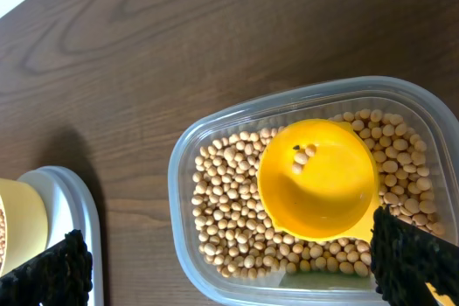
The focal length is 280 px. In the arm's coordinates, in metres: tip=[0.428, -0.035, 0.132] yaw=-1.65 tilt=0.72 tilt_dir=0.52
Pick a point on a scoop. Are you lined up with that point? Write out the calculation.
Scoop: pixel (322, 200)
Where the gripper would land if lowered straight down: (279, 225)
Error right in the picture: about 0.022 m
Error up in the picture: about 0.014 m
Picture right, in the arm's axes = (cos(yaw), sin(yaw)) = (cos(-1.65), sin(-1.65)) = (-0.079, -0.997)
Picture up, in the arm's axes = (-sin(yaw), cos(yaw)) = (0.997, -0.079)
Move = error right * picture right + error up * picture up = 0.022 * (-0.079, -0.997) + 0.014 * (0.997, -0.079) = (0.012, -0.023) m
New position = tip + move = (0.428, -0.035) + (0.012, -0.023) = (0.440, -0.058) m
Distance to move = sqrt(0.012^2 + (-0.023)^2) = 0.026 m
Lined up (within 0.02 m)? 0.026 >= 0.02, so no
